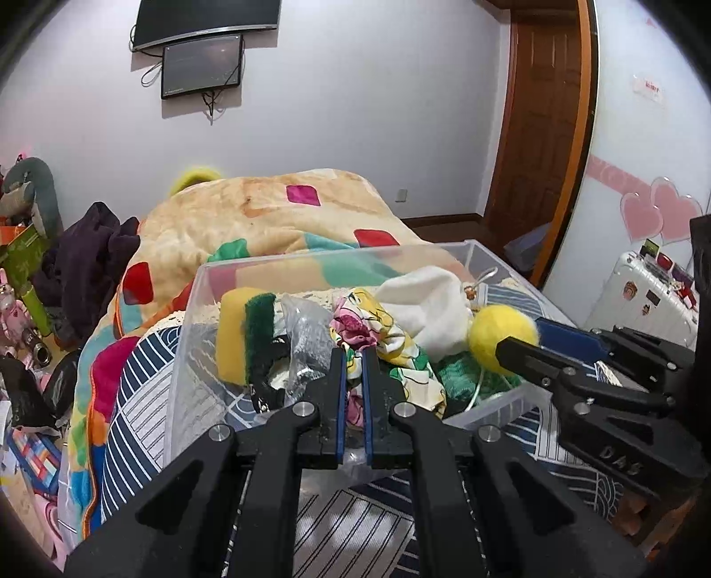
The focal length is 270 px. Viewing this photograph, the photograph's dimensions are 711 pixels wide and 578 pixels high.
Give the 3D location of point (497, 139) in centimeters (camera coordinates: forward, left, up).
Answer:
(177.1, -114.5, 119.9)

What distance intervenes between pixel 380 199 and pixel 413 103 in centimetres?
113.4

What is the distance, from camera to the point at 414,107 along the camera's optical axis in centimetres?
144.0

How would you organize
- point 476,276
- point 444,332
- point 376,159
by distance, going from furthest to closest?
point 376,159 → point 476,276 → point 444,332

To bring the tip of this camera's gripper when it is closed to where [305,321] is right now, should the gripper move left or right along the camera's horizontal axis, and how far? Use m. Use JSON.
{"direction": "left", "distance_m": 0.028}

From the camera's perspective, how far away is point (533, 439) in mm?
156

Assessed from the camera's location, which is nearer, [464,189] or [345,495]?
[345,495]

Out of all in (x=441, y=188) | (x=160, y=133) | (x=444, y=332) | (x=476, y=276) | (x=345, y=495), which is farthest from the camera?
(x=441, y=188)

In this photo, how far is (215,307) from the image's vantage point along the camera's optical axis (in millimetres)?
190

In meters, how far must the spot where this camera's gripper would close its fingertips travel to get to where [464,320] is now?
0.09

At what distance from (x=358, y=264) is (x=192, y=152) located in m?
1.35

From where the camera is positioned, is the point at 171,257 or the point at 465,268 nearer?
the point at 465,268

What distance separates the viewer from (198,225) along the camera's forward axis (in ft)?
1.76

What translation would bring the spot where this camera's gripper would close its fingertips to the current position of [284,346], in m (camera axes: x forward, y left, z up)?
(0.036, 0.046, -0.002)

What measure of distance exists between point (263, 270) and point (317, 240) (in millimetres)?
286

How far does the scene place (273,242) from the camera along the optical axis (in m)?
0.48

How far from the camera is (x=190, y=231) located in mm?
523

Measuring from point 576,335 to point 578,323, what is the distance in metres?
1.29

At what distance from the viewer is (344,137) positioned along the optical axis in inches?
54.96

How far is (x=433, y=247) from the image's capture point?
246mm

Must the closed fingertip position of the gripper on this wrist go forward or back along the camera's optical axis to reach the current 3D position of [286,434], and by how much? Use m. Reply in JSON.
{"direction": "back", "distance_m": 0.064}

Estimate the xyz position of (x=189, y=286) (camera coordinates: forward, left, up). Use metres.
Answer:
(0.376, 0.264, 0.001)

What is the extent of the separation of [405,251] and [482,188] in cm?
228.8

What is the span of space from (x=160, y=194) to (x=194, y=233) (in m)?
0.95

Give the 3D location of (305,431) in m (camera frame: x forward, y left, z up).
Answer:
(0.072, 0.015, -0.042)

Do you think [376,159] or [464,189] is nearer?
[376,159]

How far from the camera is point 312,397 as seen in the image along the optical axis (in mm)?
88
